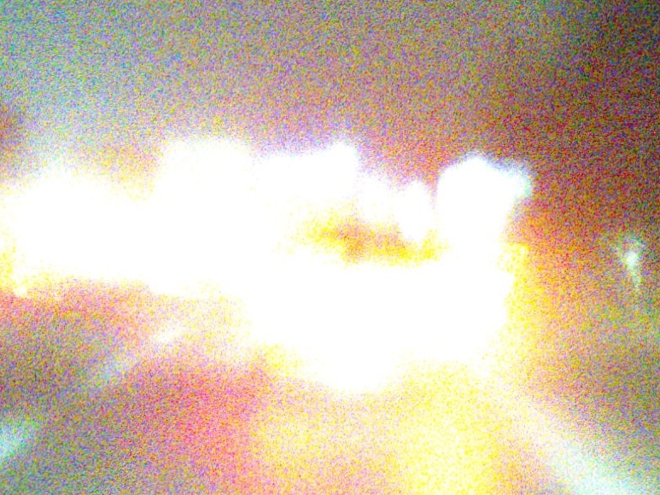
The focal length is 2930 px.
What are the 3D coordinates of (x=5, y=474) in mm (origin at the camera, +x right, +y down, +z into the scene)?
(-1990, 1382, 17970)

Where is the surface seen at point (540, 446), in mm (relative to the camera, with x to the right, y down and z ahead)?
(1458, 1368, 20160)

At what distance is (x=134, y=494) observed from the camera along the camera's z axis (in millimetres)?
16161

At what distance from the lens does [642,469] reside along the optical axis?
1768cm

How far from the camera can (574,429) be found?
67.9ft

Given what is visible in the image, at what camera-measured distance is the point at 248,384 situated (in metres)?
22.6

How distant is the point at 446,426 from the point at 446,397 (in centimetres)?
24

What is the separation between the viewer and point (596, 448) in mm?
19523

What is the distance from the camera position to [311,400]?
22.5 meters

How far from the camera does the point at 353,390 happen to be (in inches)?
887

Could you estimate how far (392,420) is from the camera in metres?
22.5

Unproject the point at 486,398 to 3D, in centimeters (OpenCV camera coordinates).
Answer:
(121, 115, 2257)

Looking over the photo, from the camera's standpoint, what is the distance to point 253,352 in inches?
889
